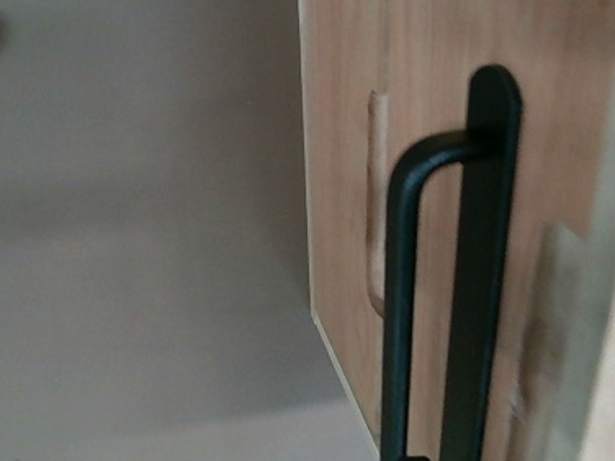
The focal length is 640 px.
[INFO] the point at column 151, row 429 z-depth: 55.2 centimetres.
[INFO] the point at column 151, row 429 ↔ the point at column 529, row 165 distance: 45.8 centimetres.
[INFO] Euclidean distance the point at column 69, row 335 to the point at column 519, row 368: 38.3 centimetres.
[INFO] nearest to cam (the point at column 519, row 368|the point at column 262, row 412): The point at column 519, row 368.
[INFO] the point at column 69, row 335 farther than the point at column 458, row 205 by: 25.3 centimetres.
